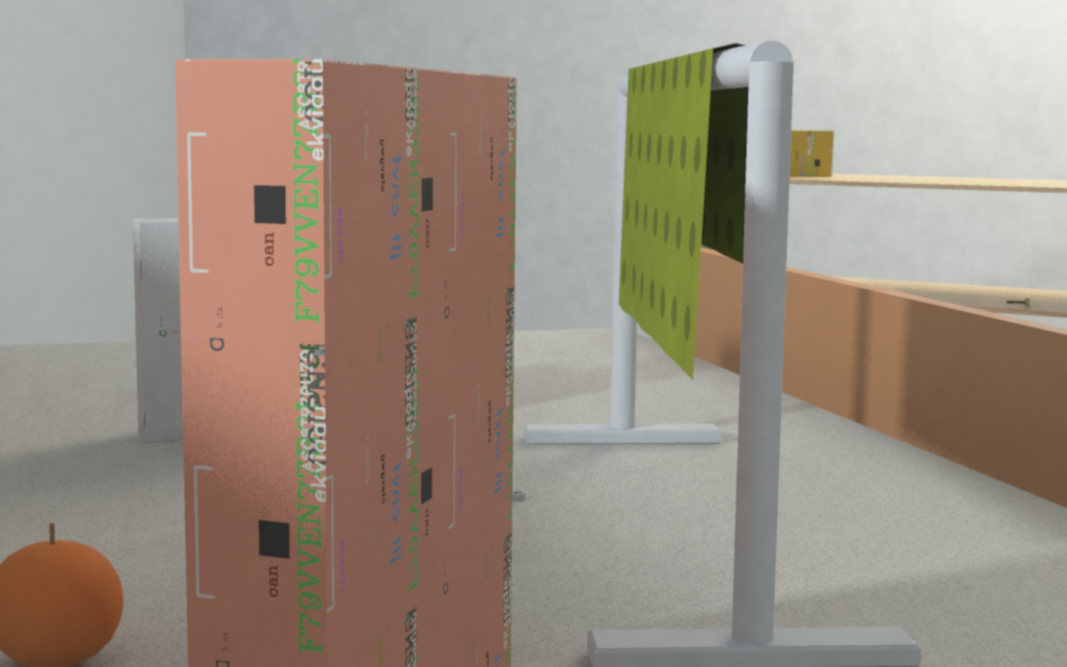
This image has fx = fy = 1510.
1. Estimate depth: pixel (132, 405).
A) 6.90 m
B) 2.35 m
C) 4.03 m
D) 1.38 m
D) 1.38 m
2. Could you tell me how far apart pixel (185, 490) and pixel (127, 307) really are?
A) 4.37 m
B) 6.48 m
A) 4.37 m
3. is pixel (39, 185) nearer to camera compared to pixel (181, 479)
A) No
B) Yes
A) No
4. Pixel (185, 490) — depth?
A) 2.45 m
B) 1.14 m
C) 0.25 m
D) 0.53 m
D) 0.53 m
